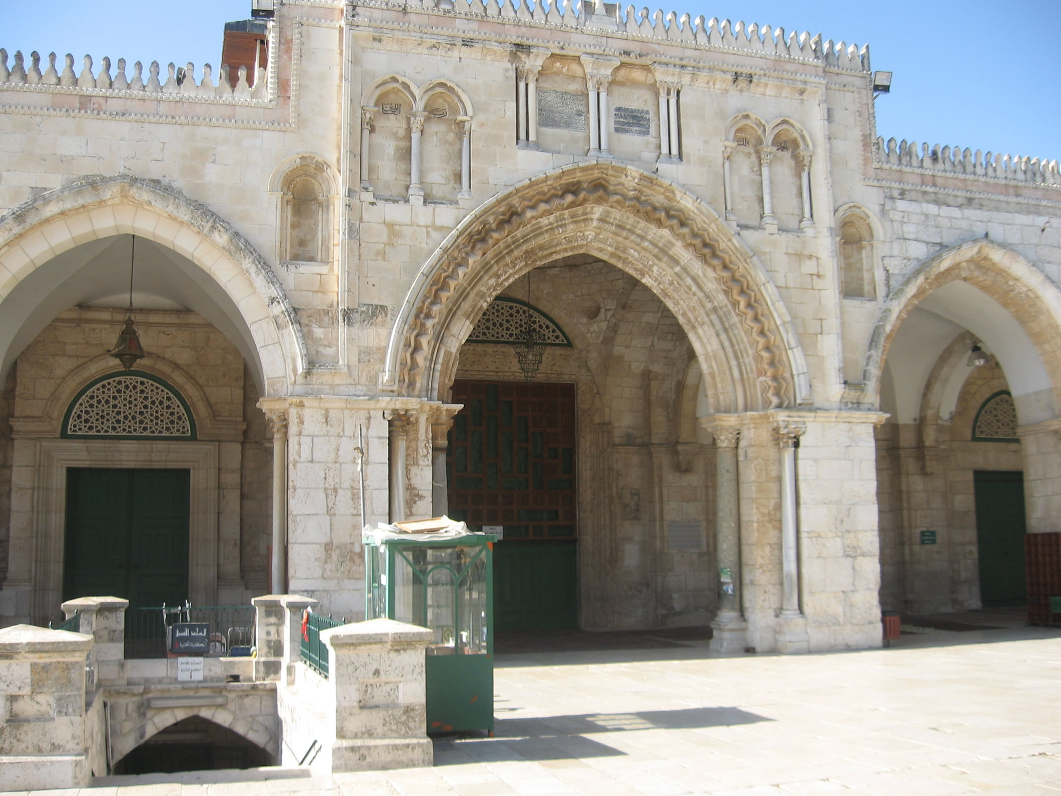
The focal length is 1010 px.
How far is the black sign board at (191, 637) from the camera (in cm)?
882.8
